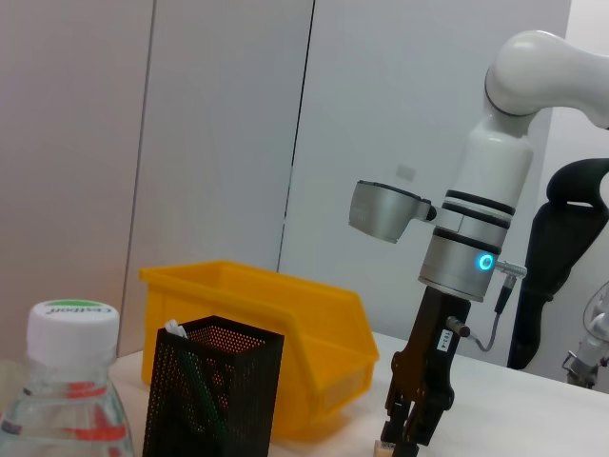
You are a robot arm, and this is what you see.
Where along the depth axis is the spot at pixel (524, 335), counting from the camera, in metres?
2.226 m
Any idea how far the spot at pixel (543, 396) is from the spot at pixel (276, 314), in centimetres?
43.1 cm
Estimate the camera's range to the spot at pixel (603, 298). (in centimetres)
194.0 cm
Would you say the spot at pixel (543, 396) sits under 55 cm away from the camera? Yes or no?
no
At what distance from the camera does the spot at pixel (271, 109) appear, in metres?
0.900 m
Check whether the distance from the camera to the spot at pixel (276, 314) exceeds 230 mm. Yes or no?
yes
